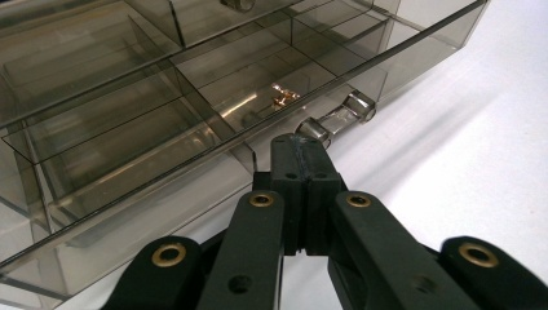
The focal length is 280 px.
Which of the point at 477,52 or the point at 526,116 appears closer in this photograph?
the point at 526,116

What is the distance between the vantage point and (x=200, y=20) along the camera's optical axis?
105mm

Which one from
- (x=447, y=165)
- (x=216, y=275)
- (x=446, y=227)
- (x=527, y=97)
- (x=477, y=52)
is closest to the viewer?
(x=216, y=275)

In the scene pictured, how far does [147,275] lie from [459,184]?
15.8 centimetres

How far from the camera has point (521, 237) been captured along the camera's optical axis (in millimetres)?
131

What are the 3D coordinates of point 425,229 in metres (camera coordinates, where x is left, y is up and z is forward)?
(-0.075, -0.037, 0.136)

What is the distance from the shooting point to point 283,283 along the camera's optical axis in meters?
0.123

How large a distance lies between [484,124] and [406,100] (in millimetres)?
48

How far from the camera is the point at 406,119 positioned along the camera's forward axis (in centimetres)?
17.6

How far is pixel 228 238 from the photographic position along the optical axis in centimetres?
6.0

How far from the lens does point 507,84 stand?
19.6cm

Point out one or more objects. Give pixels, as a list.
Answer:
- clear drawer handle (335, 119)

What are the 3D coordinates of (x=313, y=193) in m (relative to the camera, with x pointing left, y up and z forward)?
(-0.012, -0.011, 0.080)

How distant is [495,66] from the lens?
20.9cm

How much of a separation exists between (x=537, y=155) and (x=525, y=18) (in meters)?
0.176

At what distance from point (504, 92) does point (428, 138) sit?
77 mm

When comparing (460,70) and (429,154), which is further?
(460,70)

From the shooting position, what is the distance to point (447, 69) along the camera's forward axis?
0.679 feet
